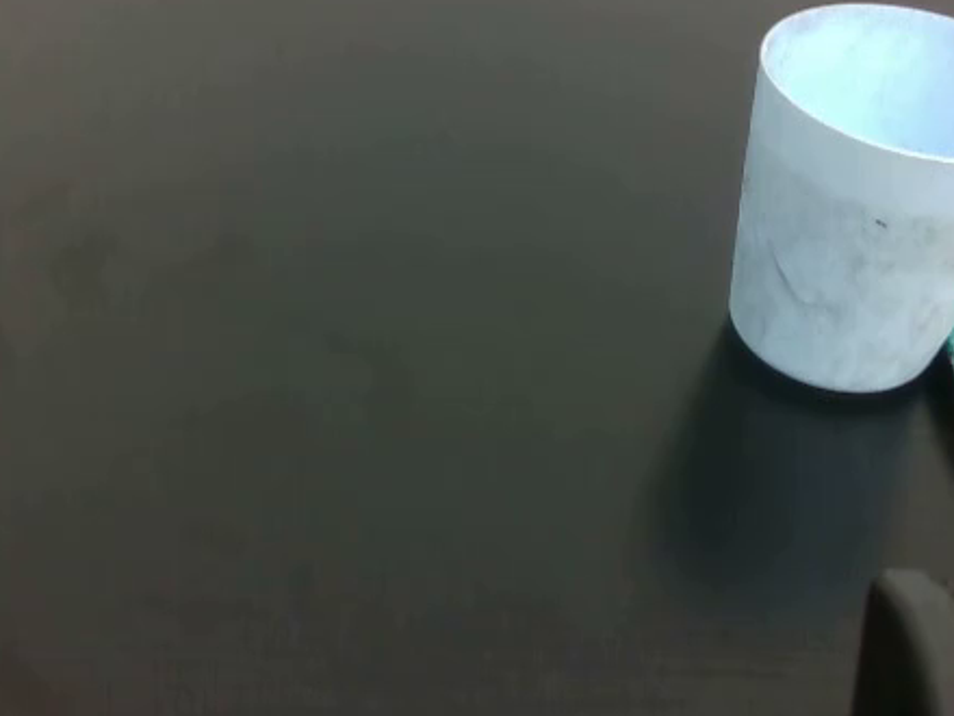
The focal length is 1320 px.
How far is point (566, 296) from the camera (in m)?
0.403
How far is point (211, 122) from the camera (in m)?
0.465
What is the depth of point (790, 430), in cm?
36.4
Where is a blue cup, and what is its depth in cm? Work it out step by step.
Location: (911, 133)
Edges: (875, 389), (929, 13)
Size in the image = √((929 - 875)² + (389 - 13)²) = 380 px
Real size ≈ 10.7 cm
Distance from the camera = focal length · real size / size in the image = 1320 · 10.7 / 380 = 37.2 cm
